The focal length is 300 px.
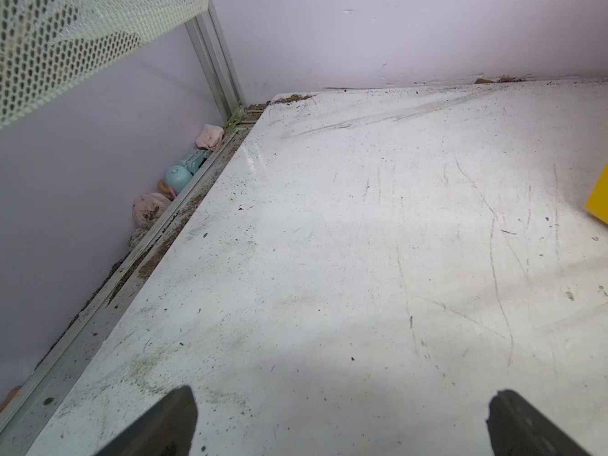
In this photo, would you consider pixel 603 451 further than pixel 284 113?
No

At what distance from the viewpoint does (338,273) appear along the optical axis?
21.8cm

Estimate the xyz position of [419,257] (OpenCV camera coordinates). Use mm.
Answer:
(83, 20, 209)

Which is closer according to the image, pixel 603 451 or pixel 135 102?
pixel 603 451

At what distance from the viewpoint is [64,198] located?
0.30m

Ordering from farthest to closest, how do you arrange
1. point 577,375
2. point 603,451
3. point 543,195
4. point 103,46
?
point 543,195 > point 103,46 > point 577,375 > point 603,451

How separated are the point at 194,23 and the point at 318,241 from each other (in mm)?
337

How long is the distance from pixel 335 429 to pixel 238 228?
0.17m

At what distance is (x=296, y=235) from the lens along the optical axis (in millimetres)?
254

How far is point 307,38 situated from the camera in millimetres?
402

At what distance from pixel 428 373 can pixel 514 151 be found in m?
0.21

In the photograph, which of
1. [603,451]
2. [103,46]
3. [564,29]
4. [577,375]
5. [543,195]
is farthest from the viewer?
[564,29]

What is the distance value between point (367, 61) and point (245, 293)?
0.32 meters

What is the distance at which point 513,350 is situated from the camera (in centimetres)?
15.4

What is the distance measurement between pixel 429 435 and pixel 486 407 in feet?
0.10

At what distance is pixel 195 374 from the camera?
195mm

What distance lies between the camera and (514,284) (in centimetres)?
17.8

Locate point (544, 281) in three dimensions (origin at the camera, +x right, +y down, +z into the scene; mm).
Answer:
(151, 31, 173)

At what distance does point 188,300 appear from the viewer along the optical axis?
0.773 ft

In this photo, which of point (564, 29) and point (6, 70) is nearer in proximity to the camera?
point (6, 70)

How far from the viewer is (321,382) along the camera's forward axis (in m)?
0.17

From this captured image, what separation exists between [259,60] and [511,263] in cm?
40.3

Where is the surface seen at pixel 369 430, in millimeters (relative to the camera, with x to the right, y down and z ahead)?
(33, 95, 149)
